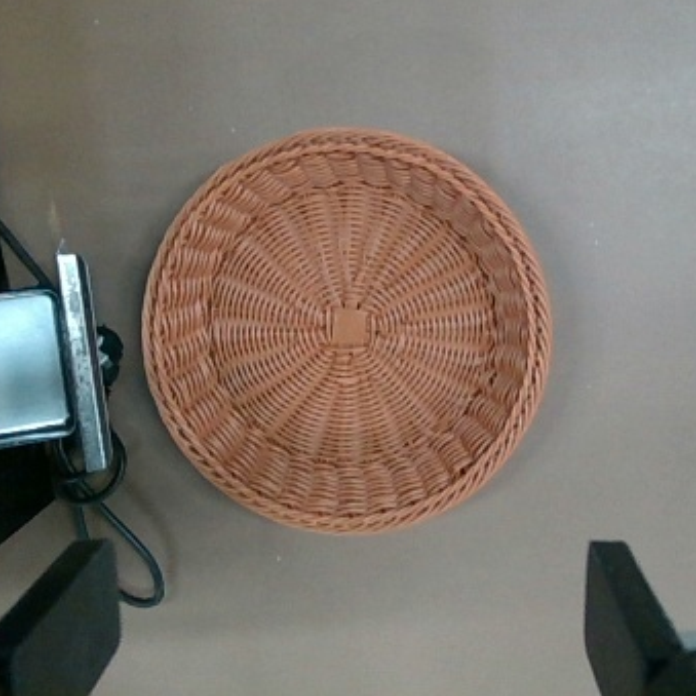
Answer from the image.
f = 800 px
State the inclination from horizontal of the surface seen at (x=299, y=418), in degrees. 1
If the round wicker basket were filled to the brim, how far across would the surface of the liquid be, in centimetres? 27.3
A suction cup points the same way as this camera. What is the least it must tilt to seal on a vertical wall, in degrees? 79
